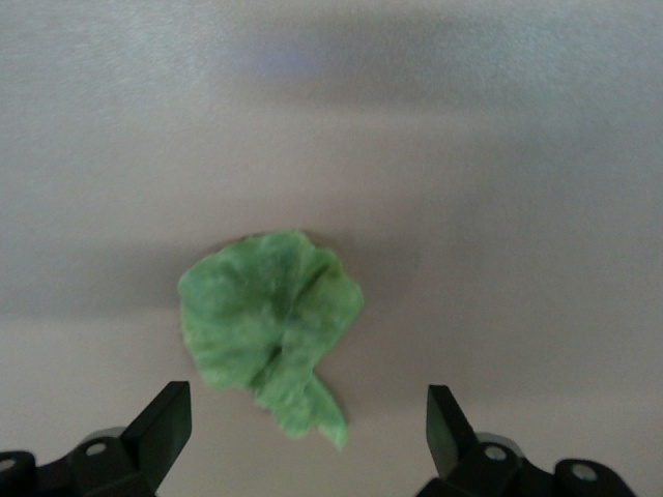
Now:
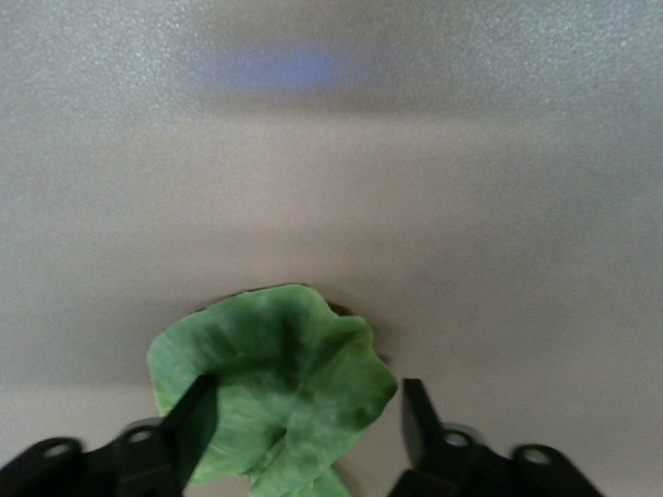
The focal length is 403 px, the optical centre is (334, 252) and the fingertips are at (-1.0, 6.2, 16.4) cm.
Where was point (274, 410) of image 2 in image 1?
[271, 331]
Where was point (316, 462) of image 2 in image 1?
[307, 362]
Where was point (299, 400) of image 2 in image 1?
[291, 320]
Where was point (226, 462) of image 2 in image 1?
[236, 370]
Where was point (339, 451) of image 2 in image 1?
[324, 349]
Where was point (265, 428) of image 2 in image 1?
[265, 345]
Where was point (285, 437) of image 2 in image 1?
[281, 352]
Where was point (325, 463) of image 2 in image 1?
[314, 359]
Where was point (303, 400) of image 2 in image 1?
[294, 319]
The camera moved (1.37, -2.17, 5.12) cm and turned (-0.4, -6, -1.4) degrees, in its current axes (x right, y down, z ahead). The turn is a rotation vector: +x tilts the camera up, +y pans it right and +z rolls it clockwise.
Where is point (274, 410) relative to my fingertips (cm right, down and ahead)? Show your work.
Match in image 1: (271, 331)
Lens distortion: small
Corrected for the turn = (271, 331) rotated by (0.4, 6, 1.4) degrees = (312, 326)
Parallax in y = 326 - 410 = -84 px
Pixels from centre = 326 - 252 = 74 px
Depth = (focal length * move down - pixels from centre * move ahead) / parallax = (403 * (-2.17) - 74 * 5.12) / (-84) = (-874.51 - 378.88) / (-84) = -1253.39 / (-84) = 14.9 cm
Right of the camera = (x - centre x) * depth / focal length = (274 - 334) * 14.9 / 403 = -2.2 cm
Down from the camera = (y - centre y) * depth / focal length = (410 - 252) * 14.9 / 403 = 5.8 cm
Offset = (right, down, depth) - fingertips = (-2.2, 5.8, 14.9) - (-1.0, 6.2, 16.4) = (-1.2, -0.4, -1.5) cm
Is that point where the fingertips would close? yes
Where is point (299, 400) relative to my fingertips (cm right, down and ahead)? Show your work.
Match in image 1: (291, 320)
Lens distortion: small
Corrected for the turn = (291, 320) rotated by (0.4, 6, 1.4) degrees = (332, 316)
Parallax in y = 316 - 400 = -84 px
Pixels from centre = 316 - 252 = 64 px
Depth = (focal length * move down - pixels from centre * move ahead) / parallax = (403 * (-2.17) - 64 * 5.12) / (-84) = (-874.51 - 327.68) / (-84) = -1202.19 / (-84) = 14.3 cm
Right of the camera = (x - centre x) * depth / focal length = (299 - 334) * 14.3 / 403 = -1.2 cm
Down from the camera = (y - centre y) * depth / focal length = (400 - 252) * 14.3 / 403 = 5.3 cm
Offset = (right, down, depth) - fingertips = (-1.2, 5.3, 14.3) - (-1.0, 6.2, 16.4) = (-0.2, -0.9, -2.1) cm
Is that point where the fingertips would close? maybe
